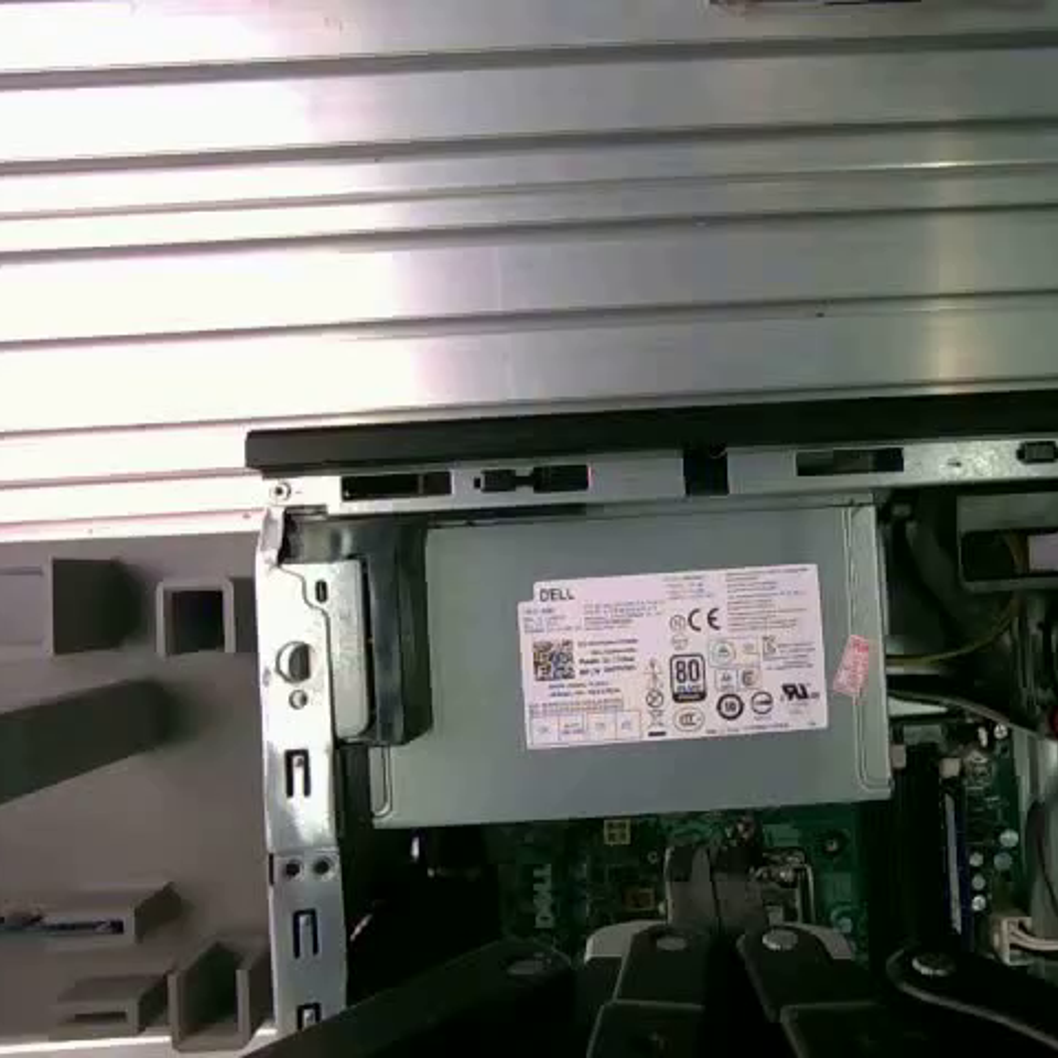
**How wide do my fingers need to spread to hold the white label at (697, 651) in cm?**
4.2 cm

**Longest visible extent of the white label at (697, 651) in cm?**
7.6 cm

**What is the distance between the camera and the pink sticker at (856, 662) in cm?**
22.4 cm

